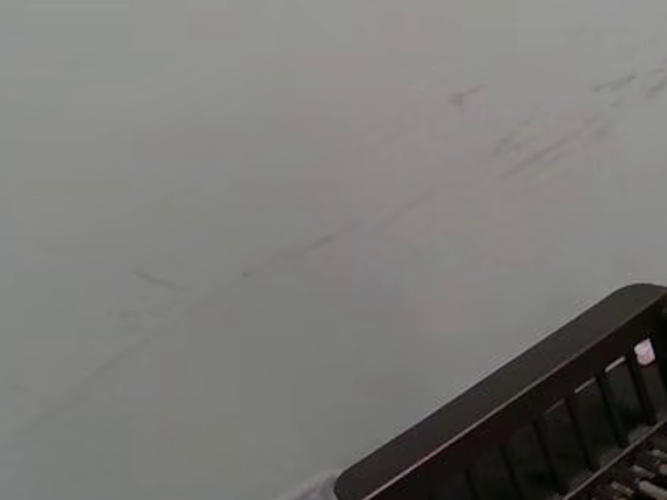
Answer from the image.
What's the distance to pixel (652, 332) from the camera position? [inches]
16.3 in from the camera.
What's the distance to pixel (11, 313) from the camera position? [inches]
16.1 in from the camera.
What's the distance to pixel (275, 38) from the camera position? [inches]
15.5 in from the camera.
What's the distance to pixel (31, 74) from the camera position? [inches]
14.4 in from the camera.
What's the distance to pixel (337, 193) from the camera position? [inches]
17.4 in from the camera.
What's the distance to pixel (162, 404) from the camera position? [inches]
17.8 in from the camera.
